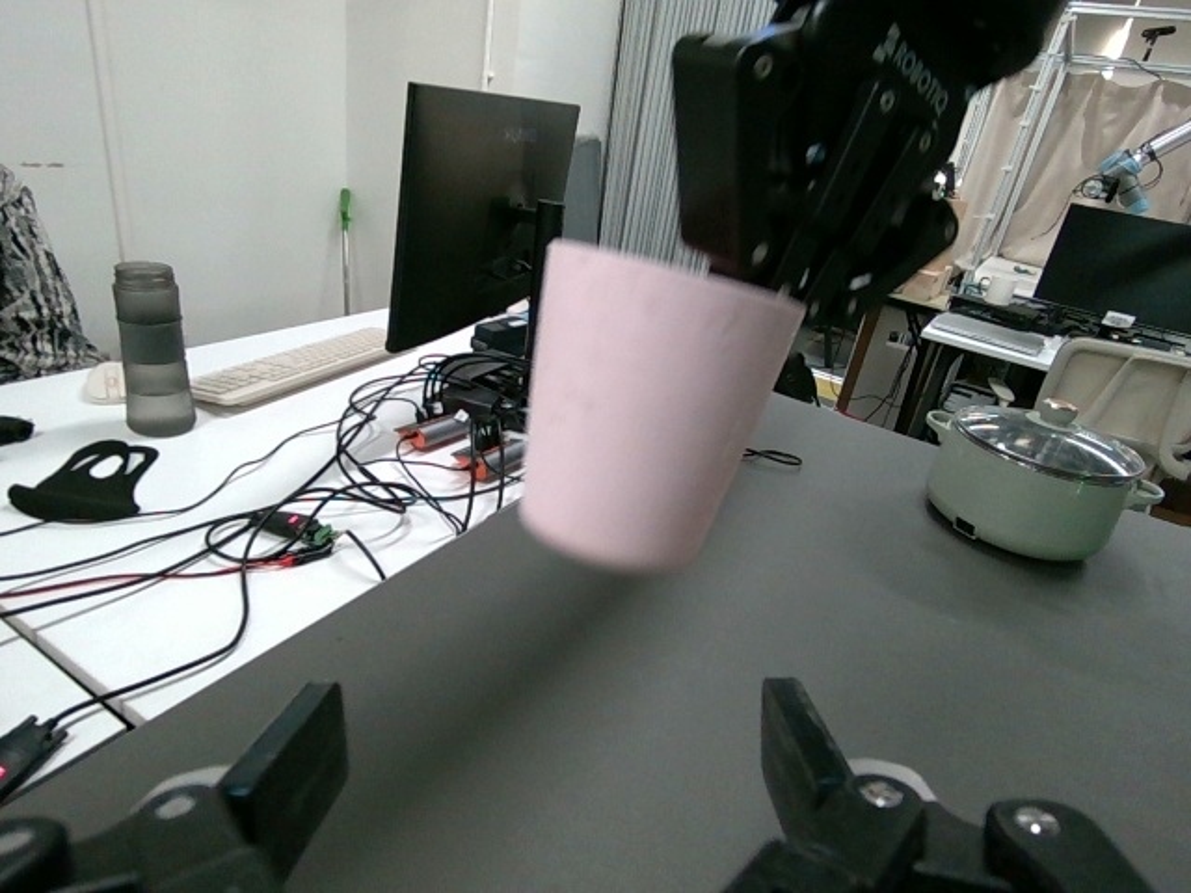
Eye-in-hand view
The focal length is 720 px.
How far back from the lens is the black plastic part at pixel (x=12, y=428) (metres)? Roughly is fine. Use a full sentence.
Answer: Along the camera's viewing axis, the black plastic part at pixel (x=12, y=428) is 0.85 m out.
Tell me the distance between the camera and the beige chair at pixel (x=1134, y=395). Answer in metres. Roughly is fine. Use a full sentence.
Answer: The distance from the camera to the beige chair at pixel (x=1134, y=395) comes out to 1.80 m.
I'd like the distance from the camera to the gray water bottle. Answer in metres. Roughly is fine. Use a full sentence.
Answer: The camera sees the gray water bottle at a depth of 0.89 m.
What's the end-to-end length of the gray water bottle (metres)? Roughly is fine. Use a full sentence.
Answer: Lengthwise, the gray water bottle comes in at around 0.22 m.
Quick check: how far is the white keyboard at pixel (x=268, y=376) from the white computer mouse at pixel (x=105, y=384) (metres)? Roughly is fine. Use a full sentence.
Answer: The distance from the white keyboard at pixel (x=268, y=376) to the white computer mouse at pixel (x=105, y=384) is 0.21 m.
